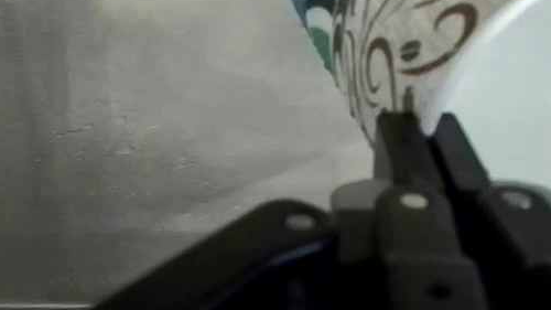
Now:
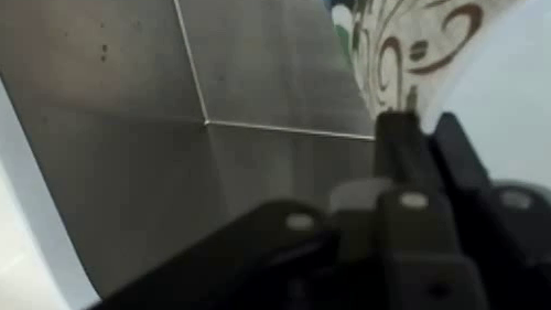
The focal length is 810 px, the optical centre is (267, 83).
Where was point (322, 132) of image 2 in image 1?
hidden
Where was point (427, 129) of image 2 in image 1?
on the gripper
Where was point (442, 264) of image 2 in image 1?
on the gripper
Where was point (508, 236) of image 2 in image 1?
on the gripper
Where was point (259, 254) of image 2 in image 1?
on the gripper
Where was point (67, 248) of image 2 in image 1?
out of view
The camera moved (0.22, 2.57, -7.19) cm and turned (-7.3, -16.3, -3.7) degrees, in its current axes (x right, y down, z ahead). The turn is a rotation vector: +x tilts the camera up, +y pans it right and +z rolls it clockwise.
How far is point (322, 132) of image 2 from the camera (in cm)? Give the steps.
Same point in image 1: hidden, so can't triangulate
Depth ~ 48.5 cm
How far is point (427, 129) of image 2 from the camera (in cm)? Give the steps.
Same point in image 1: it moves with the camera, so can't triangulate
Depth ~ 15.9 cm
